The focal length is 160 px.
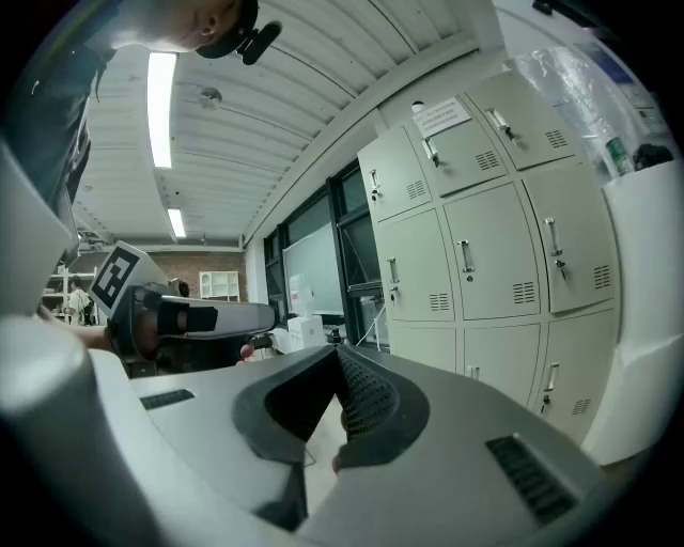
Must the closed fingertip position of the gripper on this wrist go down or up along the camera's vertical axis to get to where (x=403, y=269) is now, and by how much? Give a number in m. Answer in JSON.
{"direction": "up", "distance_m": 0.050}

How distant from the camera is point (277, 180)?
2.346 metres

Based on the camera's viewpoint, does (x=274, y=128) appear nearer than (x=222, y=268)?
Yes

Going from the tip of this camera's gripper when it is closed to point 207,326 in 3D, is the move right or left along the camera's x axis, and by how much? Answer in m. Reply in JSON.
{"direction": "left", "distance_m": 0.098}

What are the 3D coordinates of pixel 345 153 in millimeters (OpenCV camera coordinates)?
(70, -1401, 1699)

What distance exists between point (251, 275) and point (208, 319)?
439.1cm

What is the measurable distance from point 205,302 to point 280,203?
2871mm

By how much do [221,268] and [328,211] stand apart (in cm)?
349.5

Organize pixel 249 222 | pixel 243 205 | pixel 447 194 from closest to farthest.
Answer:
pixel 447 194
pixel 243 205
pixel 249 222

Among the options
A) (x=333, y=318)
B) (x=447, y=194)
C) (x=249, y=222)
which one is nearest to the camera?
(x=447, y=194)

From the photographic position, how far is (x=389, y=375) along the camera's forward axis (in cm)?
6.9

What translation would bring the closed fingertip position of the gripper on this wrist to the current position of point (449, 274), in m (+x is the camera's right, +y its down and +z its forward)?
(0.404, -0.035, 0.411)

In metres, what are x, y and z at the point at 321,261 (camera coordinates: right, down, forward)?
(-0.275, -0.115, 2.335)

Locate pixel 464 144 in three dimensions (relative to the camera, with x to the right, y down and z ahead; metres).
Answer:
(0.469, -0.469, 0.422)

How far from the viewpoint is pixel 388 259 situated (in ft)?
2.304

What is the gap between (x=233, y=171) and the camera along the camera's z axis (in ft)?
6.125

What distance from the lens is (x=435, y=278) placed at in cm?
55.5

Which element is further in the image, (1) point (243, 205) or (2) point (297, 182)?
(1) point (243, 205)

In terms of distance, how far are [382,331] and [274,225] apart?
3.059m

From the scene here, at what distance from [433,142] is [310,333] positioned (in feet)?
5.817

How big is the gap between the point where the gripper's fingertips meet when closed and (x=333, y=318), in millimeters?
2434

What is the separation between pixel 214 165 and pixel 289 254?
1998 mm

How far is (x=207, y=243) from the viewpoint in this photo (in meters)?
3.559

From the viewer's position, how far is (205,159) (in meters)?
1.478

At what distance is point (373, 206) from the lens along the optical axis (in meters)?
0.750

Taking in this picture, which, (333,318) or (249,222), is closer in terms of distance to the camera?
(333,318)

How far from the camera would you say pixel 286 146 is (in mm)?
1758
